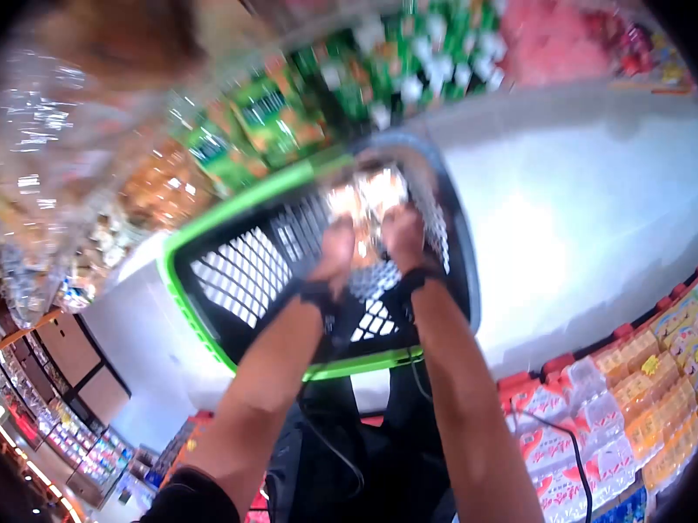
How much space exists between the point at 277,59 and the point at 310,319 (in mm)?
321

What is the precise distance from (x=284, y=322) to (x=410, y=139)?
0.912ft

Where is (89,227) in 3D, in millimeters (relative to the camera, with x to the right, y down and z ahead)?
(-677, -97, 450)

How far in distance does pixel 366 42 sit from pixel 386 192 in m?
0.55

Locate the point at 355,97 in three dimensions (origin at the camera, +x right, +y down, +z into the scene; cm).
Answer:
(1.1, -19.6, 27.9)

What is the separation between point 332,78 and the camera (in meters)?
0.26

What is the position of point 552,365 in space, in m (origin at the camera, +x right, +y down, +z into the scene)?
(1.052, 0.518, 0.999)

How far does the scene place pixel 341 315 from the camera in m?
0.35

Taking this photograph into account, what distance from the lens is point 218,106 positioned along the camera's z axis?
0.911ft

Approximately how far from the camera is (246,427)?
0.20 meters

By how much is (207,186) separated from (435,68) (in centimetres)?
37.8

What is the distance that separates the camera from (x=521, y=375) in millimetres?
1052

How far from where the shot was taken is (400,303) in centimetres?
36.2

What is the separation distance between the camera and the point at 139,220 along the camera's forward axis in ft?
1.49

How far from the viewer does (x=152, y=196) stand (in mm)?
405

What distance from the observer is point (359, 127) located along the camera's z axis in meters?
0.30
